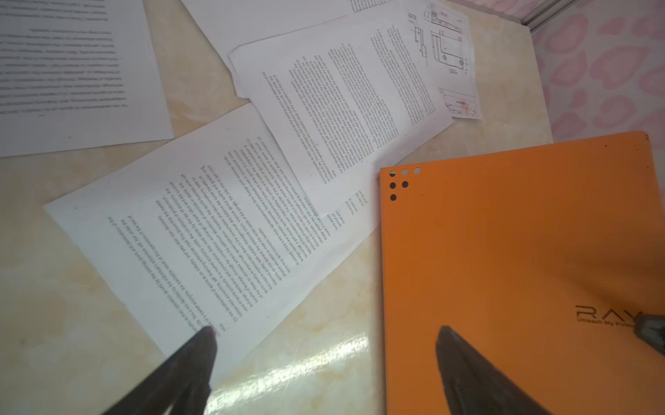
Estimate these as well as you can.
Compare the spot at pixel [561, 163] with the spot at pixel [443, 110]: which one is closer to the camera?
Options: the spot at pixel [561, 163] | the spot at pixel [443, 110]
the spot at pixel [561, 163]
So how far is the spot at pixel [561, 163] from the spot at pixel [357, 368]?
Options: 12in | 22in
12in
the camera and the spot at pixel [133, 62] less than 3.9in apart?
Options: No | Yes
No
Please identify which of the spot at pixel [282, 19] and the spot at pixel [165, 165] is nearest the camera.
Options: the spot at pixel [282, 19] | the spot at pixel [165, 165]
the spot at pixel [165, 165]
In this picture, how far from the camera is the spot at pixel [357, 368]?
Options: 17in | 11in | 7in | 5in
11in
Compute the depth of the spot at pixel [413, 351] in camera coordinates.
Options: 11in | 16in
11in
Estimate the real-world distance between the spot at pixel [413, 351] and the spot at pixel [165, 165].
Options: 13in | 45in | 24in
13in
